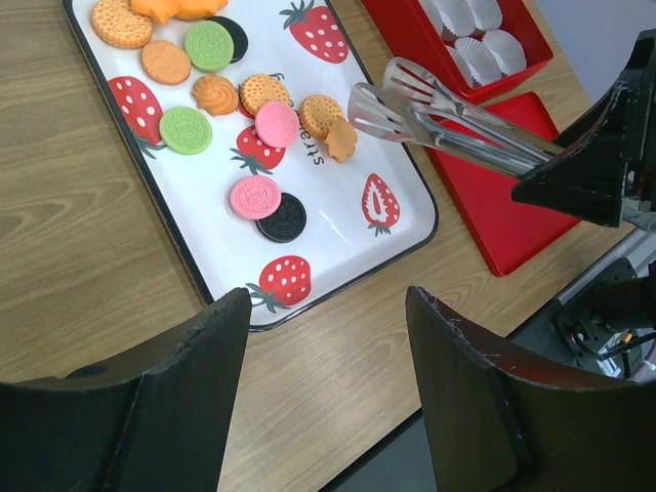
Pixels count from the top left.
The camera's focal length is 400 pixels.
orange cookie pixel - <340, 139>
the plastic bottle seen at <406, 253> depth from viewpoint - plastic bottle not visible
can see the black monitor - no
